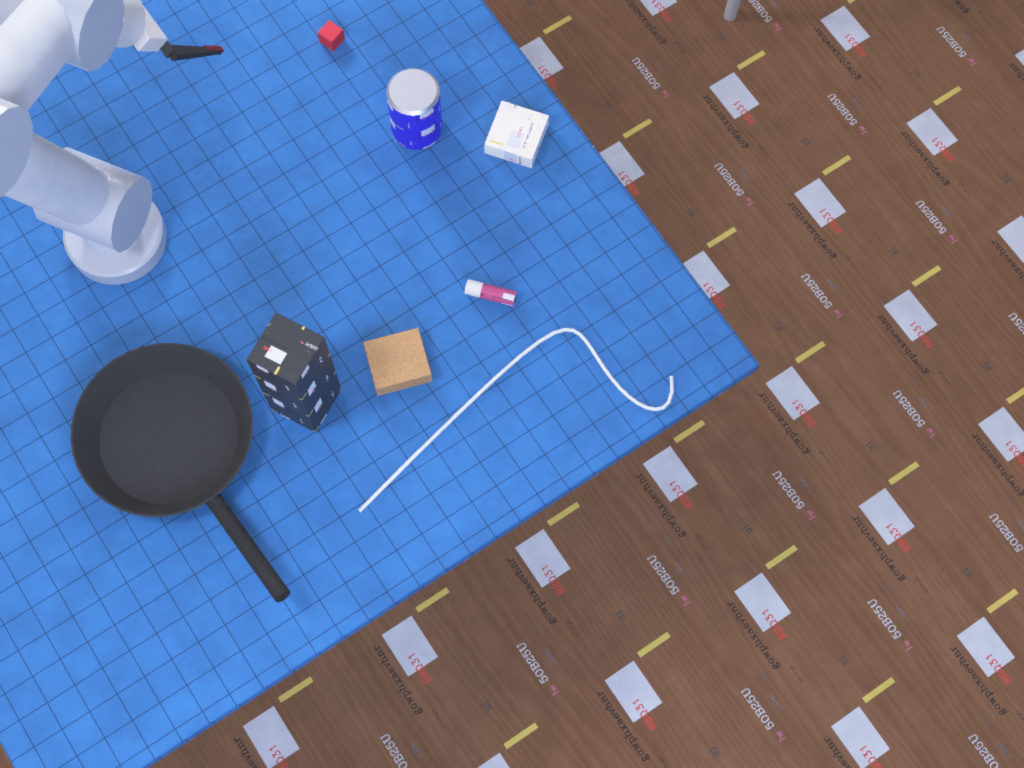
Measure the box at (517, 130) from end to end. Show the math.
Physical size ≈ 8.2 cm
Edges: (507, 160), (525, 108)
Size in the image = sqrt((525 - 507)^2 + (160 - 108)^2) = 55 px
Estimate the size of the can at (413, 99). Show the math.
Physical size ≈ 11.9 cm
Edges: (411, 68), (417, 149)
Size in the image = sqrt((417 - 411)^2 + (149 - 68)^2) = 81 px
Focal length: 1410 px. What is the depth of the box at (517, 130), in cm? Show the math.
Distance = focal length * physical size / size in the image = 1410 * 8.2 / 55 = 210.2 cm
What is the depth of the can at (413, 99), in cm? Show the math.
Distance = focal length * physical size / size in the image = 1410 * 11.9 / 81 = 207.1 cm
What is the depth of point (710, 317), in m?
1.97
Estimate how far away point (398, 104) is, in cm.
194.5
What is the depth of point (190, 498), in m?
1.88
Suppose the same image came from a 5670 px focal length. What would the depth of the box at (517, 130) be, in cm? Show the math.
Distance = focal length * physical size / size in the image = 5670 * 8.2 / 55 = 845.3 cm
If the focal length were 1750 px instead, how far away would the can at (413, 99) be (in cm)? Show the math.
Distance = focal length * physical size / size in the image = 1750 * 11.9 / 81 = 257.1 cm
